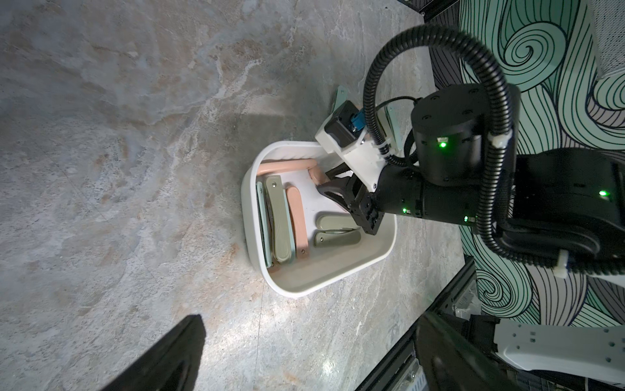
Prompt: Please estimate the fingertips' distance from the white rounded plastic storage box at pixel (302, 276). A rough figure will do. Spell it out.
Response: one hundred eighty-five millimetres

